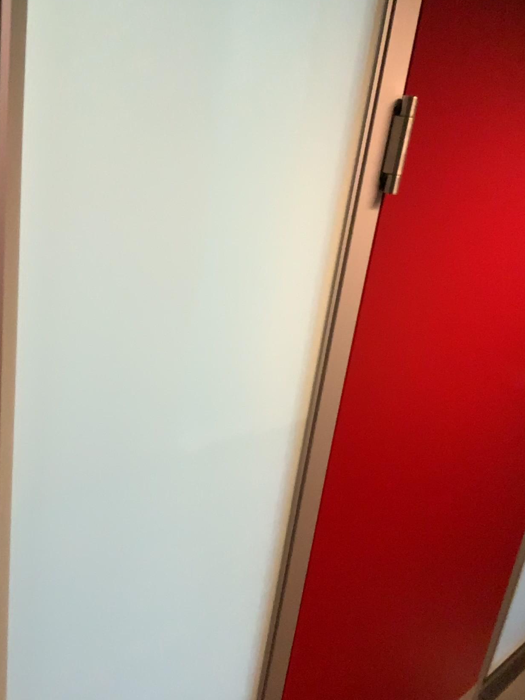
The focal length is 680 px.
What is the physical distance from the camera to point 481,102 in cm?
101

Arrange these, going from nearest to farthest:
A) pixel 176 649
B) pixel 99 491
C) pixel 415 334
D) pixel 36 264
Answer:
pixel 36 264 → pixel 99 491 → pixel 176 649 → pixel 415 334

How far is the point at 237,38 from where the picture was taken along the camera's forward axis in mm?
674

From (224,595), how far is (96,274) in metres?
0.55

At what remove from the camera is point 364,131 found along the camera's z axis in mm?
847

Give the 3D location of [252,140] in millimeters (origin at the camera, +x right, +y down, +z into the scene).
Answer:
(-11, -226, 734)

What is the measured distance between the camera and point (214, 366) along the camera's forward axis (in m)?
0.82

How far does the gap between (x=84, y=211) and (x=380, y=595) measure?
1.03m

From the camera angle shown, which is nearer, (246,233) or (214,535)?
(246,233)

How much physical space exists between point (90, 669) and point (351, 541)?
51 cm

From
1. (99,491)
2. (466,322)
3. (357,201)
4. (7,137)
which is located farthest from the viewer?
(466,322)

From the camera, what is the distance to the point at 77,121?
0.59 meters

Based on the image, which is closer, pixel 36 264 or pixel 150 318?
pixel 36 264

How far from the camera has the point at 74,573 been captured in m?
0.77

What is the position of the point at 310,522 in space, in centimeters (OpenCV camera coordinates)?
(7, 27, 107)

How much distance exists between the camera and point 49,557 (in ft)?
2.41

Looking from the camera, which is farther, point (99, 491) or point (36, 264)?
point (99, 491)

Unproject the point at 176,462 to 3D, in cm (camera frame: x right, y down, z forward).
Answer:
(-10, 14, 83)

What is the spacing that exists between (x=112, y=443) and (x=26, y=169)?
1.01ft

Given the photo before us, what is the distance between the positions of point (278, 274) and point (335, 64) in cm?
25

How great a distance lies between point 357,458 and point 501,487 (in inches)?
27.3

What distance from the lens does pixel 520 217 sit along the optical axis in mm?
1214

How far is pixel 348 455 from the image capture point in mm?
1084
